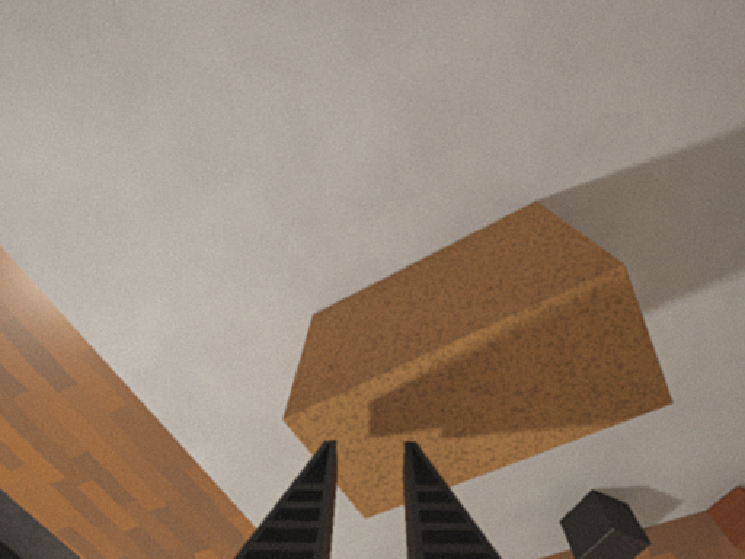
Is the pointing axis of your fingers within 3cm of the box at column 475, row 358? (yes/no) no
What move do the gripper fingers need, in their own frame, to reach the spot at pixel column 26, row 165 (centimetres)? left 15.1cm, then up 7.5cm, then forward 9.0cm
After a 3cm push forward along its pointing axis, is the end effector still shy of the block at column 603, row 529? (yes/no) yes
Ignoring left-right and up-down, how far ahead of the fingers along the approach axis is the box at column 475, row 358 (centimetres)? 1.2cm
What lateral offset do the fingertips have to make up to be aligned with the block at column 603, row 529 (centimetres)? right 13.3cm
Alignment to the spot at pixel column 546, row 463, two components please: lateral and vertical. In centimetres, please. right 10.4cm, then down 9.9cm
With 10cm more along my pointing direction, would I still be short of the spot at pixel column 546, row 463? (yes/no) no
